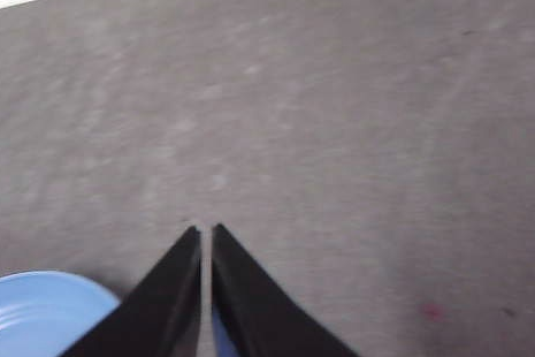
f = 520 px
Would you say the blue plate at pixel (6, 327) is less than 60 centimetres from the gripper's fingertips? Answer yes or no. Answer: yes
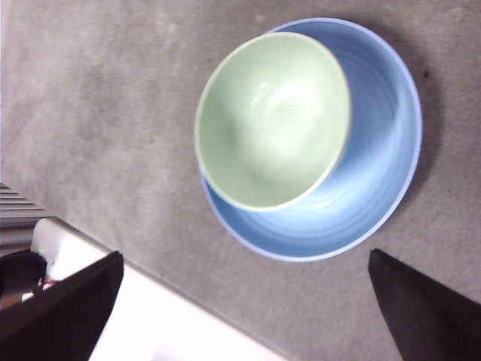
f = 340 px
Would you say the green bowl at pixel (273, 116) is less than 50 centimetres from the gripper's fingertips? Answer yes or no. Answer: yes
